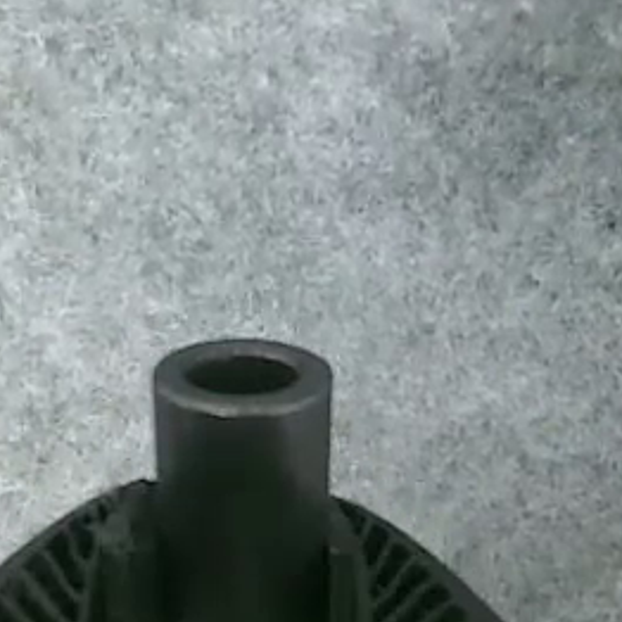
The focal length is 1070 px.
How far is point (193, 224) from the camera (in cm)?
23.3
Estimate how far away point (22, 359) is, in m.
0.24
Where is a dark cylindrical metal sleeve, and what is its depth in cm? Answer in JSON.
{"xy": [269, 608], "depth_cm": 12.2}
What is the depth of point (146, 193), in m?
0.23
